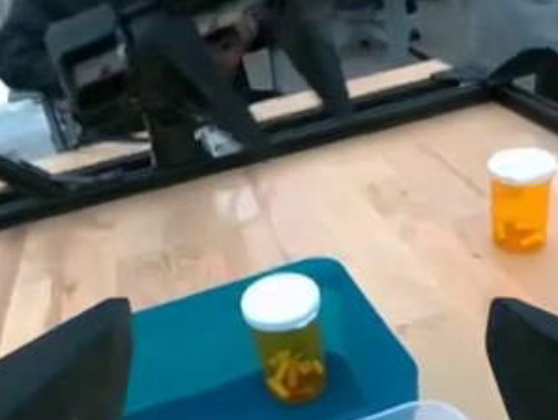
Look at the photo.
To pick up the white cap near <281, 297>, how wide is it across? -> 4.4 centimeters
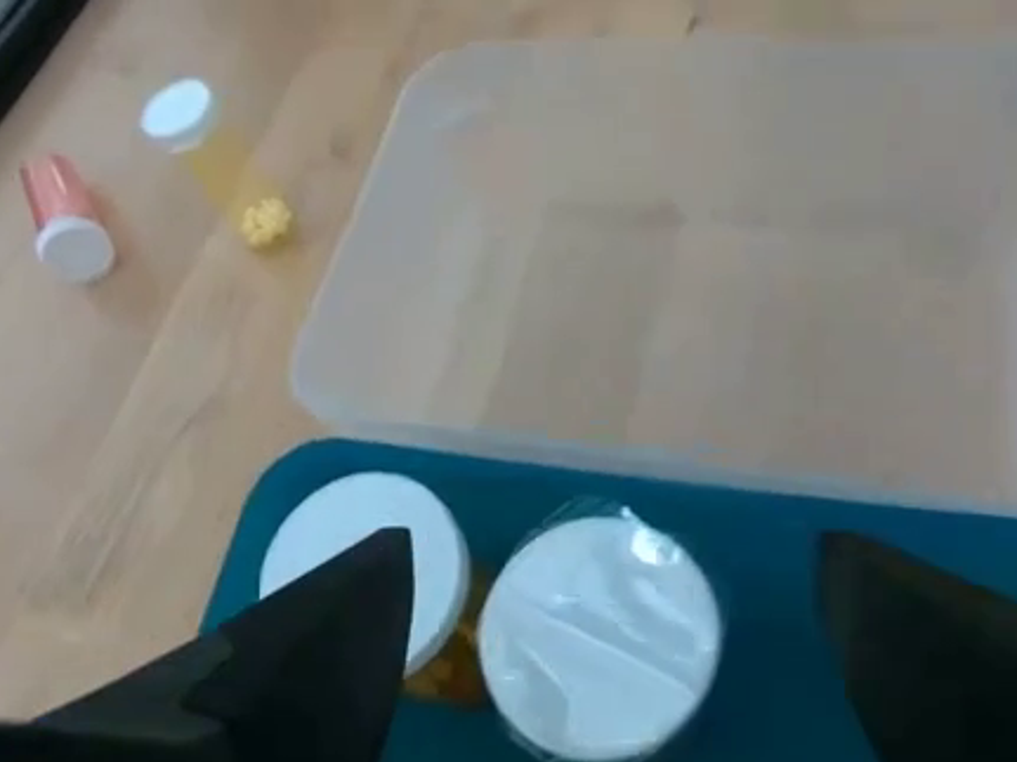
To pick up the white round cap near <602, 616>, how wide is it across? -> 4.4 centimeters
